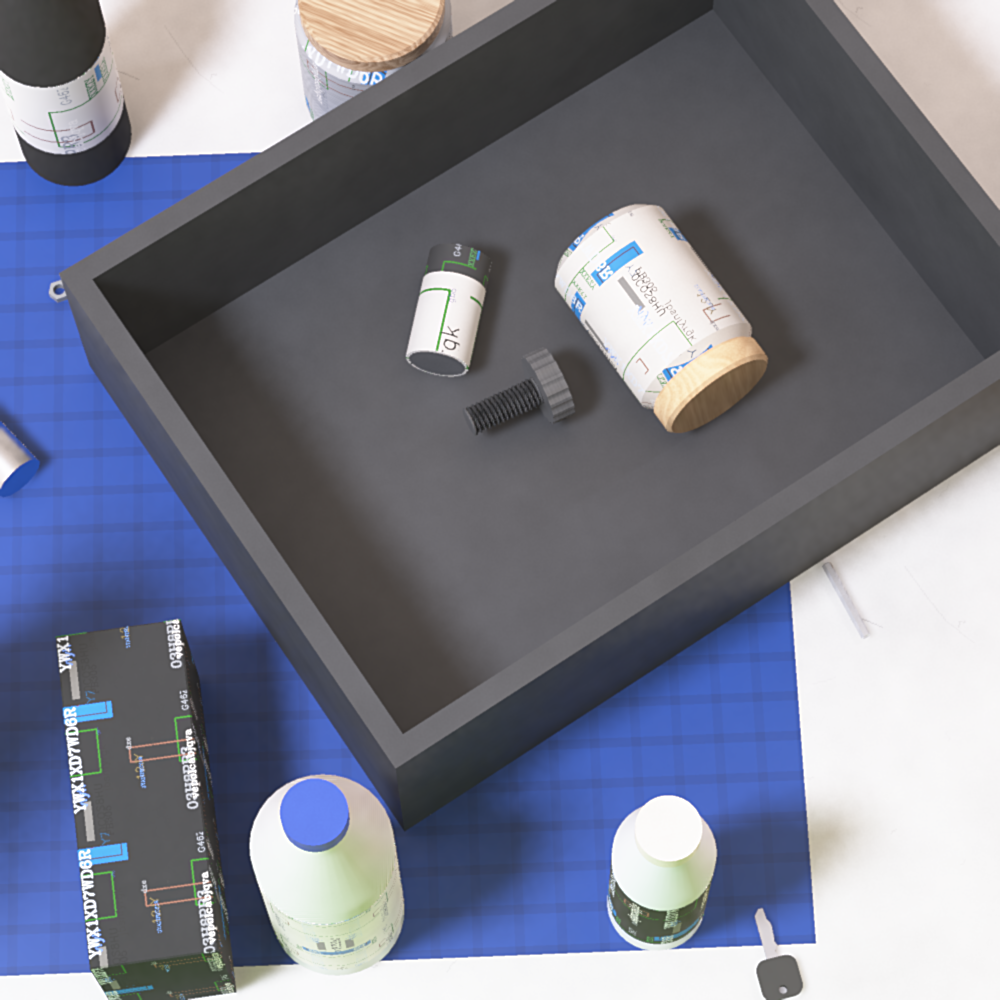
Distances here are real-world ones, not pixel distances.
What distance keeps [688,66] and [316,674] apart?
0.412m

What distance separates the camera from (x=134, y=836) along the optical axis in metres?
1.522

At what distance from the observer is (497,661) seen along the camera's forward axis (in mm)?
1650

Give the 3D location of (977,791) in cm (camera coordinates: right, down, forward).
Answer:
(23.7, 14.5, 162.8)

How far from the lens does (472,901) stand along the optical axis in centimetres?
161.1

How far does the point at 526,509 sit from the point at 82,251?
276mm

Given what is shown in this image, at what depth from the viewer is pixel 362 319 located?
171.3cm

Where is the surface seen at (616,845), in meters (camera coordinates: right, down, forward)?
(0.054, 0.159, 1.509)

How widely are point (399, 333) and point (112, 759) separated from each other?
0.302 m

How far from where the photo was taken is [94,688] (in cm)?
154.6

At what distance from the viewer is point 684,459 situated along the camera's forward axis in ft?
5.530

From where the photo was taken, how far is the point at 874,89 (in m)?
1.627

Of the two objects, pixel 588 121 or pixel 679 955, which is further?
pixel 588 121

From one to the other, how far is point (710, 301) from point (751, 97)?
16.2cm

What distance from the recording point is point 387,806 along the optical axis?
162.8 centimetres

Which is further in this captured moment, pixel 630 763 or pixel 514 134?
pixel 514 134
